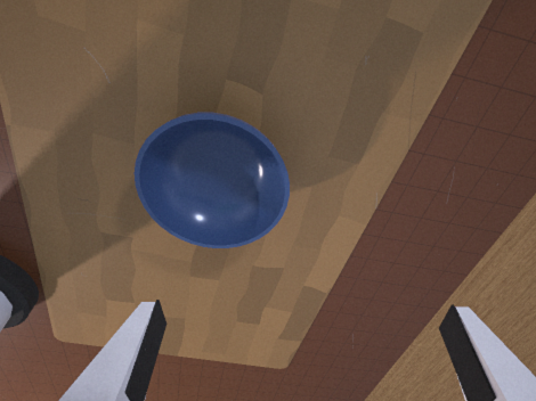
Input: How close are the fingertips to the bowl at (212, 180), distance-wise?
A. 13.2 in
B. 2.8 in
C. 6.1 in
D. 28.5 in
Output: C
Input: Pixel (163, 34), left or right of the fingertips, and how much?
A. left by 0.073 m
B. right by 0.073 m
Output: A
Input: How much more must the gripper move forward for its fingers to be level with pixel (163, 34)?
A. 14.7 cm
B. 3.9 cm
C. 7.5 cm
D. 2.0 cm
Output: A
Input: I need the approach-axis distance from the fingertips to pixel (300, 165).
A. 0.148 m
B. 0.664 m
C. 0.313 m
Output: A
